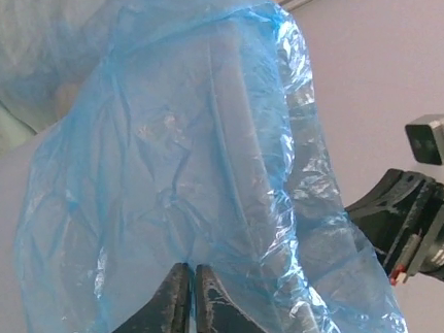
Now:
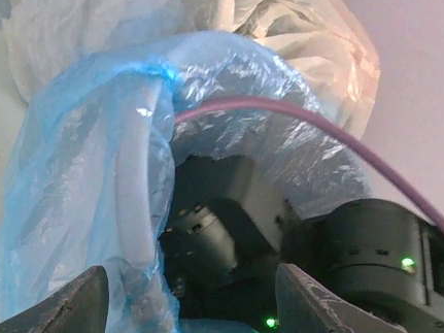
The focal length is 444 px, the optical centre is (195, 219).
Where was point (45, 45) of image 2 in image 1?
[15, 14]
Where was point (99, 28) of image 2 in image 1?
[83, 3]
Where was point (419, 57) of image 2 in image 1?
[330, 94]
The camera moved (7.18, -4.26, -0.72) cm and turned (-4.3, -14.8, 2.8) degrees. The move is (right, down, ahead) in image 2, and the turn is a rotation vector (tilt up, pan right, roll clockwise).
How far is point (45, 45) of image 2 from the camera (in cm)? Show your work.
Same point in image 1: (15, 14)
Lens distortion: small
Without the rotation = (15, 14) rotated by (4.3, 14.8, -2.8) degrees = (124, -6)
Parallax in x = 124 - 45 = 79 px
Pixels from centre = 124 - 195 = -71 px
Depth = (focal length * move right - pixels from centre * move ahead) / parallax = (444 * 7.18 - (-71) * (-0.72)) / 79 = (3187.92 - 51.12) / 79 = 3136.8 / 79 = 39.7 cm
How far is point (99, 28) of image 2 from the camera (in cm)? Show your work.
Same point in image 1: (83, 3)
Lens distortion: small
Without the rotation = (83, 3) rotated by (4.3, 14.8, -2.8) degrees = (187, -29)
Parallax in x = 187 - 99 = 88 px
Pixels from centre = 187 - 195 = -8 px
Depth = (focal length * move right - pixels from centre * move ahead) / parallax = (444 * 7.18 - (-8) * (-0.72)) / 88 = (3187.92 - 5.76) / 88 = 3182.16 / 88 = 36.2 cm
